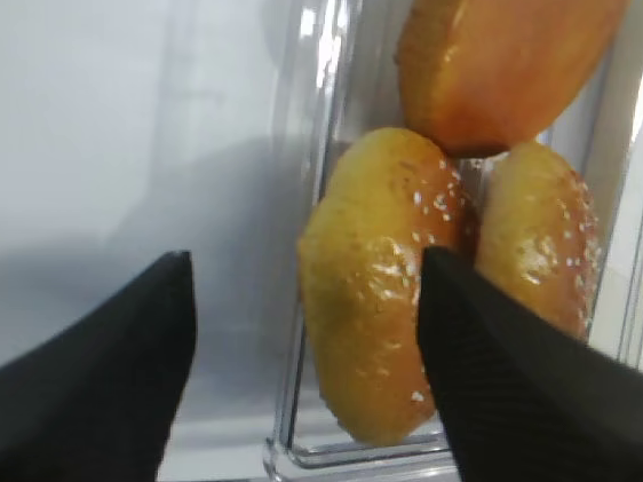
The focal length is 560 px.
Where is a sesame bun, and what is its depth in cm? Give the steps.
Position in the image: (396, 200)
Edge pixels: (342, 426), (413, 133)
Size in the image = √((413 − 342)² + (426 − 133)²) = 301 px
Actual size ≈ 8.4 cm
Distance = focal length × actual size / size in the image = 560 × 8.4 / 301 = 15.6 cm
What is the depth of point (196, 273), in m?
0.191
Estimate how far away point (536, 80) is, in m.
0.197
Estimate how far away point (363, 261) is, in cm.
13.7
